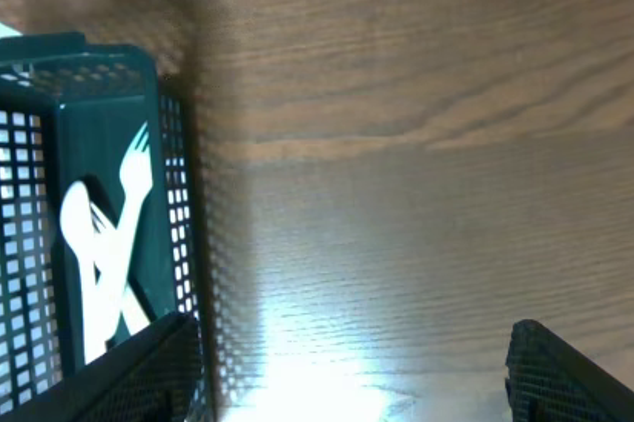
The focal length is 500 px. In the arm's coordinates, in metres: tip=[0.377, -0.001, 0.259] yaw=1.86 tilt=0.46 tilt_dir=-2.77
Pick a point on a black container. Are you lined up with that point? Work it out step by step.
Black container: pixel (56, 98)
Where the gripper would land: (368, 230)
Offset right in the picture: about -0.225 m
Offset up in the picture: about 0.095 m
Picture right, in the arm's axes = (cos(yaw), sin(yaw)) = (cos(1.86), sin(1.86)) = (-0.285, 0.958)
Picture up, in the arm's axes = (-sin(yaw), cos(yaw)) = (-0.958, -0.285)
Move = offset right * picture right + offset up * picture up = -0.225 * (-0.285, 0.958) + 0.095 * (-0.958, -0.285) = (-0.027, -0.243) m
Goal = tip + move = (0.377, -0.001) + (-0.027, -0.243) = (0.350, -0.244) m
Length of the move = sqrt((-0.027)^2 + (-0.243)^2) = 0.244 m
Lined up (within 0.02 m)? 0.244 >= 0.02, so no
